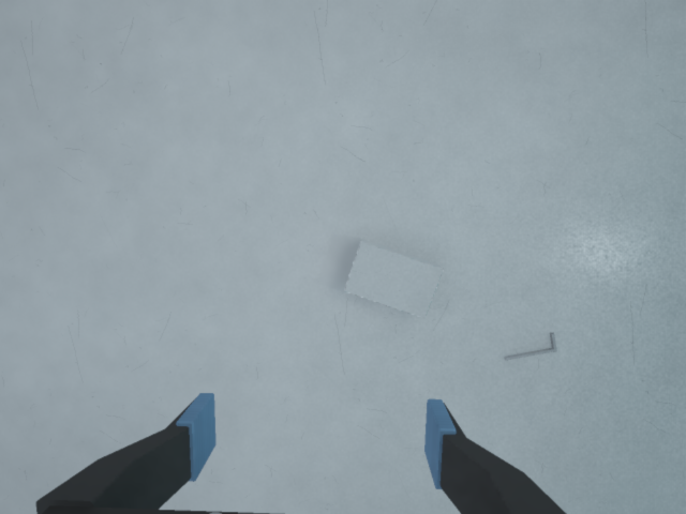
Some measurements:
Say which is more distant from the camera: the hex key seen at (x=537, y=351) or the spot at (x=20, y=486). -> the spot at (x=20, y=486)
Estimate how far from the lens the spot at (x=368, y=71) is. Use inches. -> 13.2 inches
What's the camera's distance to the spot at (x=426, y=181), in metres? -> 0.345 metres
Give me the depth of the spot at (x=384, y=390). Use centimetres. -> 37.5 centimetres
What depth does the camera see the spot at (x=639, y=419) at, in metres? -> 0.363 metres
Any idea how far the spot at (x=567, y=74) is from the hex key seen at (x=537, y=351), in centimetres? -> 24.9 centimetres
